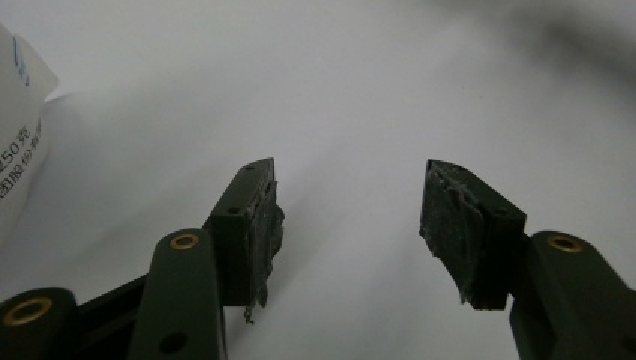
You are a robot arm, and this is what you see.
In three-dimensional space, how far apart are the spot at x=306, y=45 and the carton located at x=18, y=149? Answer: approx. 0.139m
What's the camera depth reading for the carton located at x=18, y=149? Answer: approx. 0.101m
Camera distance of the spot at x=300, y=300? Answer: approx. 0.125m
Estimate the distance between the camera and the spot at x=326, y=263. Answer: approx. 0.134m
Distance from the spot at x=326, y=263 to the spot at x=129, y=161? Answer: approx. 0.090m
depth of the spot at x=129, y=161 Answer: approx. 0.132m
